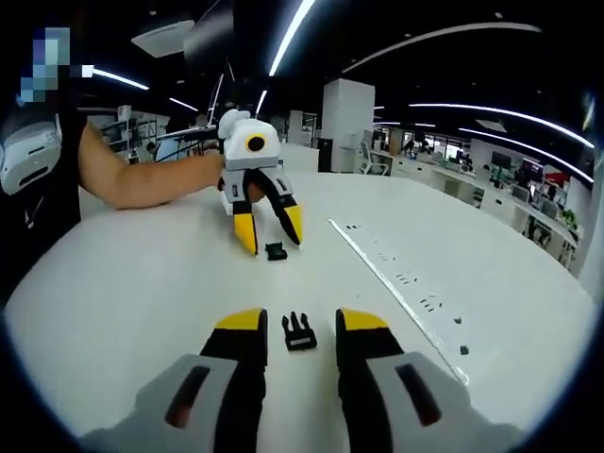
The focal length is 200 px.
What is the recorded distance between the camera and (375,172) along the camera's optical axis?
9.761ft

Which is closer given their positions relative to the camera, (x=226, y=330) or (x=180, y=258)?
(x=226, y=330)

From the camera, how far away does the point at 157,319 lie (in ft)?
0.392

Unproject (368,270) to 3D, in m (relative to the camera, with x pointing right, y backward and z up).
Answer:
(0.073, -0.201, -0.048)

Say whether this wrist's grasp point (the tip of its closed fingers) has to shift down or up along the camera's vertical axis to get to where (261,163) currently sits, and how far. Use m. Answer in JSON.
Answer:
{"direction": "up", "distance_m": 0.134}

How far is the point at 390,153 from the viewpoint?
3.097m

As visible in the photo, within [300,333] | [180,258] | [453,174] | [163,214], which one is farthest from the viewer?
[453,174]

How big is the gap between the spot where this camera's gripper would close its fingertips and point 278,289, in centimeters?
5.4

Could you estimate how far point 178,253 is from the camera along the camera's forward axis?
8.24 inches

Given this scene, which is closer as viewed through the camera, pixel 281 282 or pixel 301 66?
pixel 281 282

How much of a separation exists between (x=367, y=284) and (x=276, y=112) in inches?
232.90

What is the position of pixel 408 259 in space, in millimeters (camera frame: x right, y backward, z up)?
(134, -220, -42)

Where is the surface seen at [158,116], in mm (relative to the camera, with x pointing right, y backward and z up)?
(-4179, -4089, 3202)

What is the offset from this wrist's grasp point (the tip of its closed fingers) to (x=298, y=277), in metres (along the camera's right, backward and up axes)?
(-0.013, -0.060, 0.005)

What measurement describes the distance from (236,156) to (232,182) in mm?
37

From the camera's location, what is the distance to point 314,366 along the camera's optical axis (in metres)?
0.104

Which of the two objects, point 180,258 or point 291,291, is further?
point 180,258

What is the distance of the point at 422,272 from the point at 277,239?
18.3 centimetres

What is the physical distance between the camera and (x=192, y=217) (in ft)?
1.013

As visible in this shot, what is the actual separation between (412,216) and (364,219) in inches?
4.73

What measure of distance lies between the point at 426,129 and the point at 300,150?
4.379 m

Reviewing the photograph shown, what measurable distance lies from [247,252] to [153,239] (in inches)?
6.04

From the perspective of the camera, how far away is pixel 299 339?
12.0 centimetres

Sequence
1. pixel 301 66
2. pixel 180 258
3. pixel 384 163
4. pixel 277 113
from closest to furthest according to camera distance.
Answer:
1. pixel 180 258
2. pixel 384 163
3. pixel 301 66
4. pixel 277 113

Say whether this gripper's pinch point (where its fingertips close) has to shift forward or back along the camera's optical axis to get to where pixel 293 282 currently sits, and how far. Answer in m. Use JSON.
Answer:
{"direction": "forward", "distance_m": 0.054}

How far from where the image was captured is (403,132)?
4398mm

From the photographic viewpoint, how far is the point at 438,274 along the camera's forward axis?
0.189m
